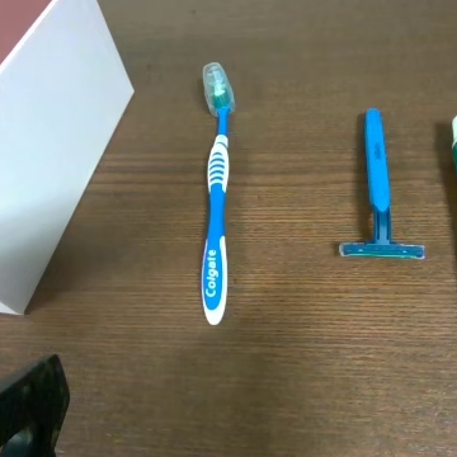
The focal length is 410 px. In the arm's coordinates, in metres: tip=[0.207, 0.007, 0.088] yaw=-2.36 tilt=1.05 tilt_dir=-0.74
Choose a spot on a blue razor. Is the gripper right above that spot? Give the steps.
Blue razor: pixel (382, 248)
Spot straight below the gripper: (283, 442)
Error right in the image ≈ 0.053 m
Error up in the image ≈ 0.091 m
Image right, in the arm's axes = (cos(yaw), sin(yaw)) = (cos(-2.36), sin(-2.36)) = (-0.710, -0.704)
Image up, in the arm's axes = (-sin(yaw), cos(yaw)) = (0.704, -0.710)
Move = error right * image right + error up * image up = 0.053 * (-0.710, -0.704) + 0.091 * (0.704, -0.710) = (0.026, -0.102) m
Target = tip + move = (0.207, 0.007) + (0.026, -0.102) = (0.233, -0.095) m
Length of the move = sqrt(0.026^2 + (-0.102)^2) = 0.105 m
Lined up (within 0.02 m)? 0.105 >= 0.02, so no
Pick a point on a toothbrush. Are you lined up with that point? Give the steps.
Toothbrush: pixel (218, 90)
Spot straight below the gripper: (283, 442)
Error right in the image ≈ -0.041 m
Error up in the image ≈ 0.217 m
Image right, in the arm's axes = (cos(yaw), sin(yaw)) = (cos(-2.36), sin(-2.36)) = (-0.710, -0.704)
Image up, in the arm's axes = (-sin(yaw), cos(yaw)) = (0.704, -0.710)
Move = error right * image right + error up * image up = -0.041 * (-0.710, -0.704) + 0.217 * (0.704, -0.710) = (0.182, -0.125) m
Target = tip + move = (0.207, 0.007) + (0.182, -0.125) = (0.389, -0.118) m
Length of the move = sqrt(0.182^2 + (-0.125)^2) = 0.221 m
Lined up (within 0.02 m)? 0.221 >= 0.02, so no
